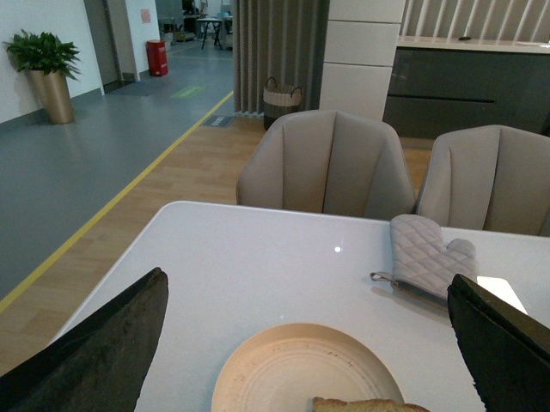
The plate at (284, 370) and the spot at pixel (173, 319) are 0.190 meters apart.
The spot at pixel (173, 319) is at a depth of 0.523 meters.
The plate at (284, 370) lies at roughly 0.443 meters from the camera.
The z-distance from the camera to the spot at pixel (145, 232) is 0.731 meters.
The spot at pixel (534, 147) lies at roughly 0.789 meters from the camera.
